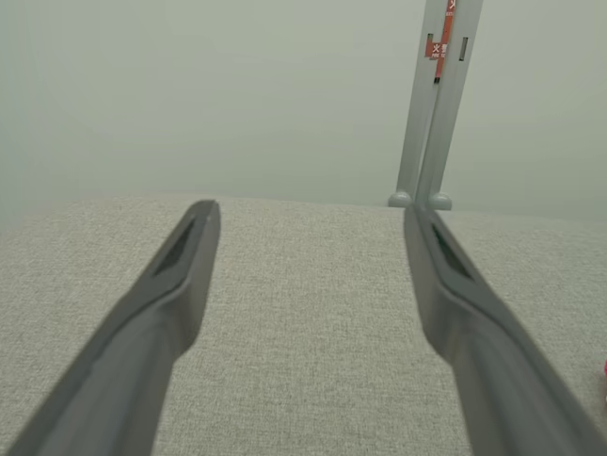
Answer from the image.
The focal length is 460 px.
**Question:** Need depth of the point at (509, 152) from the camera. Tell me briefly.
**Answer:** It's about 75.5 cm away.

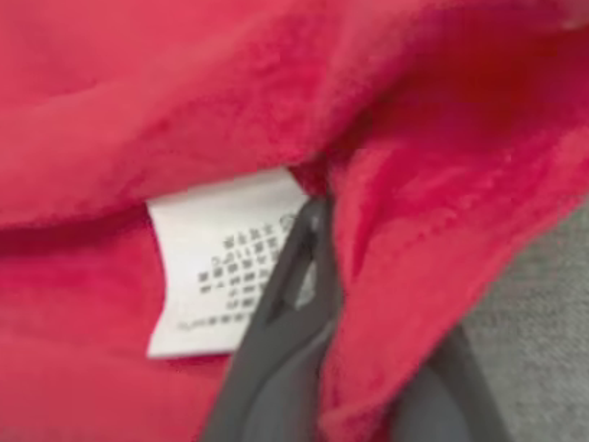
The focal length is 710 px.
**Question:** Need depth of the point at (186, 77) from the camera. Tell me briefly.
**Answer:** It's about 11.8 cm away.

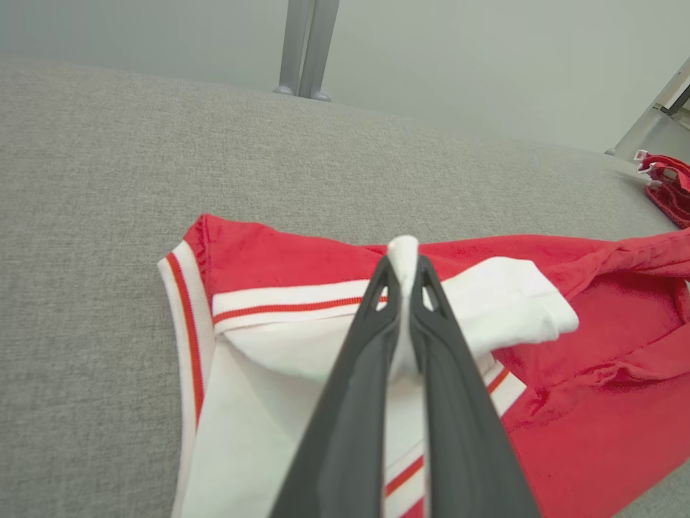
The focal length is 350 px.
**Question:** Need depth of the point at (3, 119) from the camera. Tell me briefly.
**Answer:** It's about 22.8 cm away.

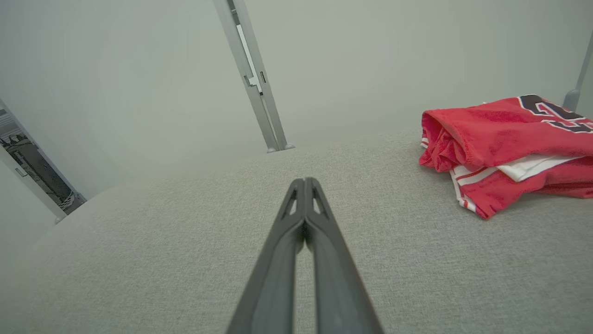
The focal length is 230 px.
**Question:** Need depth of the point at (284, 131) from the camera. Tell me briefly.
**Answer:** It's about 81.7 cm away.

